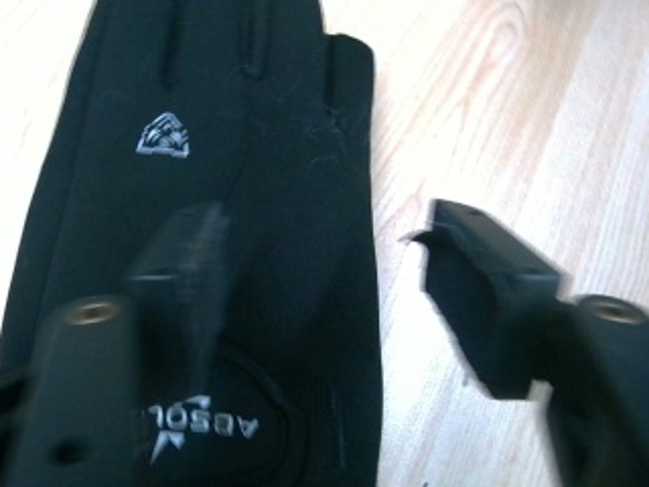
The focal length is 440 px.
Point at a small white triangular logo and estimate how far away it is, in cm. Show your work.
Location: (163, 141)
Opposite edges: (144, 131), (187, 136)
Apparent size = sqrt((187 - 144)^2 + (136 - 131)^2) = 43 px
Real size ≈ 1.5 cm
Distance from the camera = focal length * real size / apparent size = 440 * 1.5 / 43 = 15.3 cm
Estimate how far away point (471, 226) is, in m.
0.093
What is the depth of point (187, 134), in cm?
15.6
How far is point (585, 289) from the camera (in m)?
0.165
